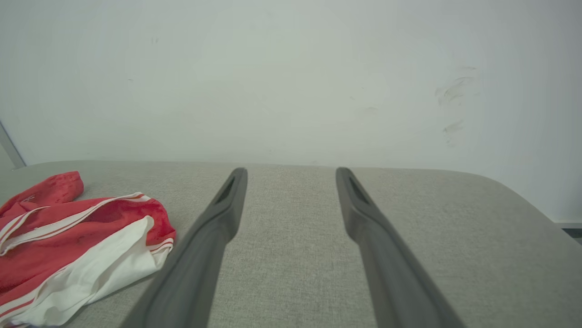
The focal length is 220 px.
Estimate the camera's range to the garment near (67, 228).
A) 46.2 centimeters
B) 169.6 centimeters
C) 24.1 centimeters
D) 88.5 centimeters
C) 24.1 centimeters
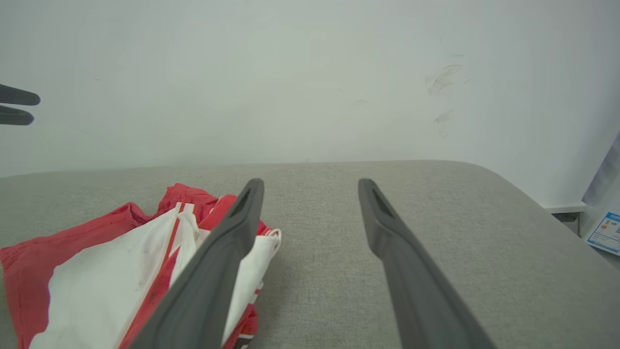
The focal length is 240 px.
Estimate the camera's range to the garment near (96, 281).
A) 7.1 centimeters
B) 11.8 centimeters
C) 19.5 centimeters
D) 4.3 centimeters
C) 19.5 centimeters
